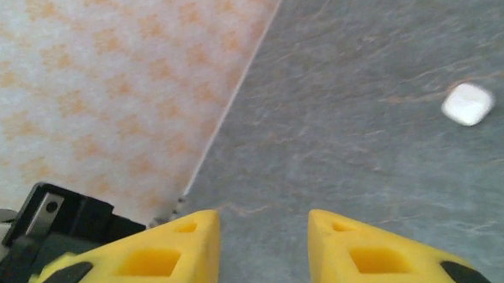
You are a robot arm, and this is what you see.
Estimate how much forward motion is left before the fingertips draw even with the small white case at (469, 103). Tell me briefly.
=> 10.8 in forward.
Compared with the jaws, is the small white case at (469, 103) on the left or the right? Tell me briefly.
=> My answer: right.
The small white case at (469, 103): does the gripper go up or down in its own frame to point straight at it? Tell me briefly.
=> You'd move down.
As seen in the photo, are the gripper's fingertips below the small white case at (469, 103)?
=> Yes.
